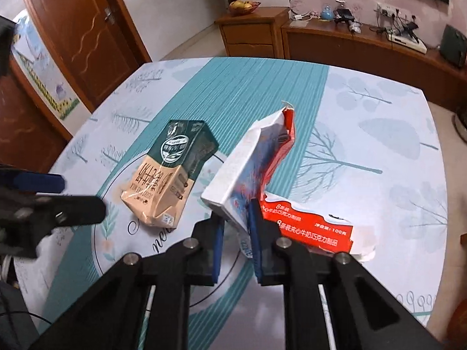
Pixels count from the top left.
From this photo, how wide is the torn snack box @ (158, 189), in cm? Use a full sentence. Side to side, the width of the torn snack box @ (158, 189) is about 5.6 centimetres.
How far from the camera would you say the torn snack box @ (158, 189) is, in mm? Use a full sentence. From where the picture was taken, the torn snack box @ (158, 189) is about 161 millimetres away.
